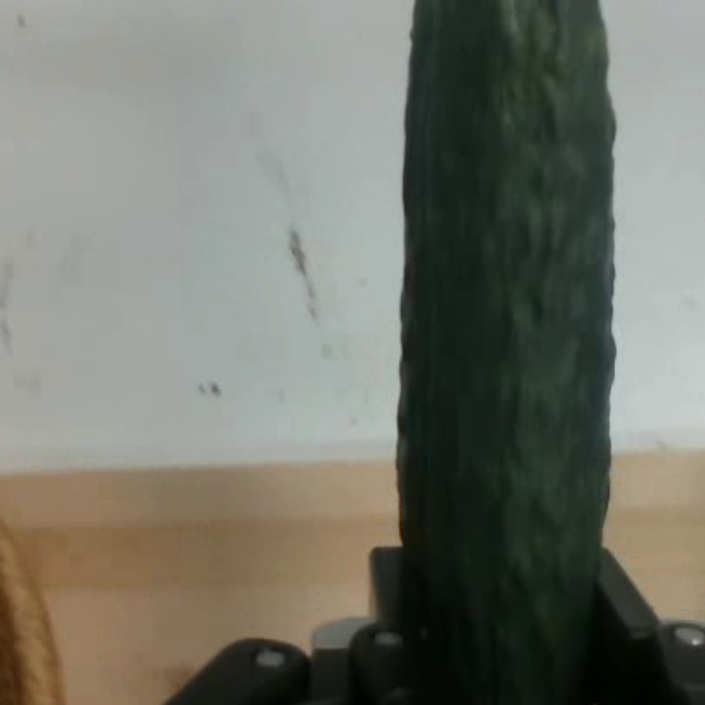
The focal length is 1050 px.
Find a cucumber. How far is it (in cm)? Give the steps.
Pixel: (506, 303)
Edge pixels: (402, 379), (611, 383)
Apparent size = √((611 − 402)² + (383 − 379)²) = 209 px
True size ≈ 3.0 cm
Distance = focal length × true size / apparent size = 1050 × 3.0 / 209 = 15.1 cm
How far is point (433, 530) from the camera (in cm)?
15.4
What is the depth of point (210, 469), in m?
0.372
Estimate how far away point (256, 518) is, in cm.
36.7
